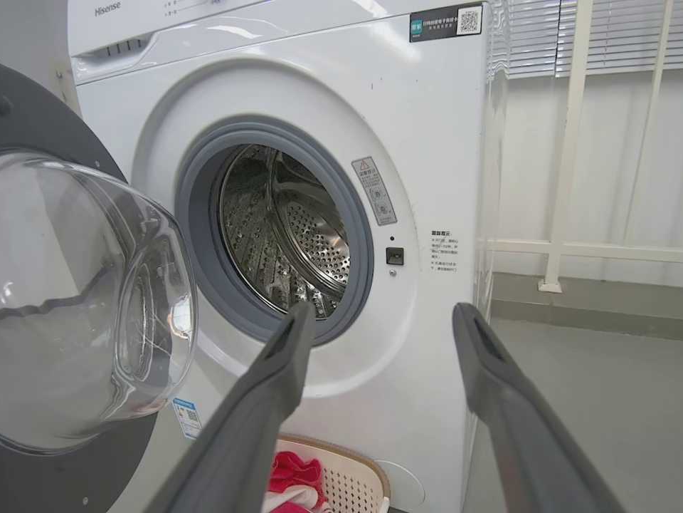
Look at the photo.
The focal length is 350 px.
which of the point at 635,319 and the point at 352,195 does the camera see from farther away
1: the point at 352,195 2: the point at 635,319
2
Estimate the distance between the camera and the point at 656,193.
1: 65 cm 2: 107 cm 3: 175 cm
2
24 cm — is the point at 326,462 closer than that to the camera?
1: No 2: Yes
1
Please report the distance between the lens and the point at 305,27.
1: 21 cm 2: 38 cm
2
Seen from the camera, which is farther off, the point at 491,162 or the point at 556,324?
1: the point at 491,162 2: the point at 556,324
2
